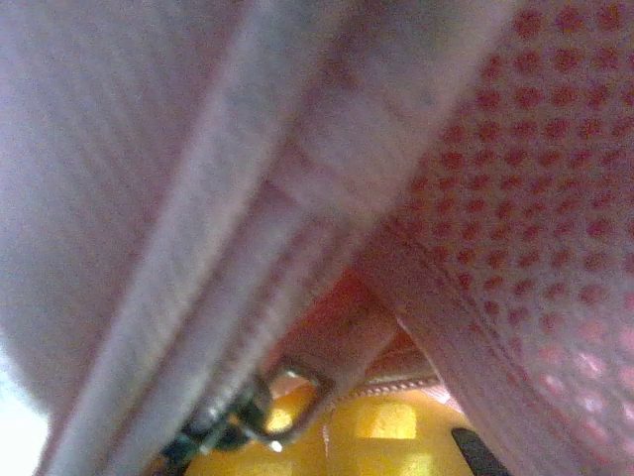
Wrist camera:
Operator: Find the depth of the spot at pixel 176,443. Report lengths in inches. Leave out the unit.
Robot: 2.4
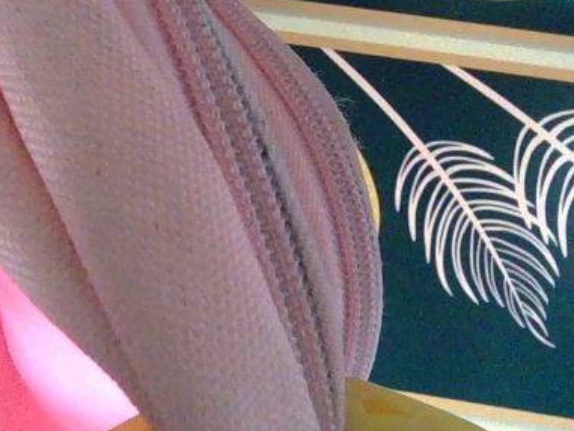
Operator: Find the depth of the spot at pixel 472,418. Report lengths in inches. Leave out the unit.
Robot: 22.1
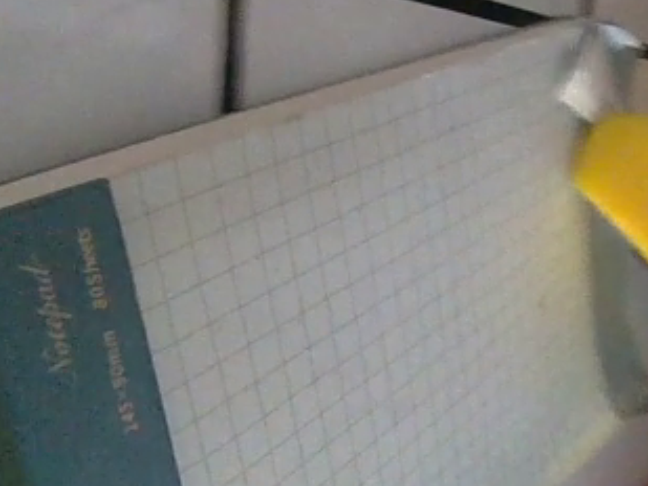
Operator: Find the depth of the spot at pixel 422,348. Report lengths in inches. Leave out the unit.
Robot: 5.4
